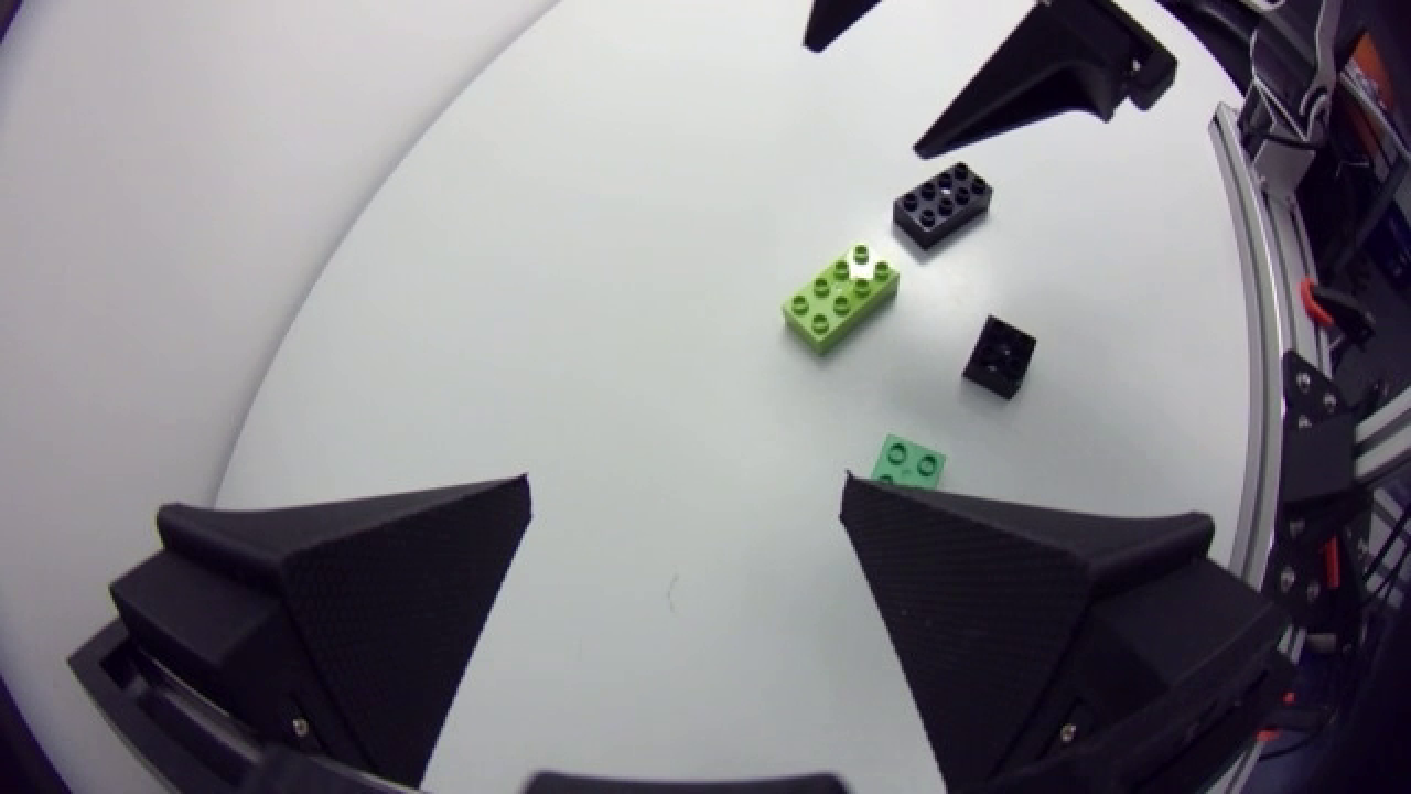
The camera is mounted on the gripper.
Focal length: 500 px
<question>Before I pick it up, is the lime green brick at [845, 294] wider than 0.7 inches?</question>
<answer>Yes.</answer>
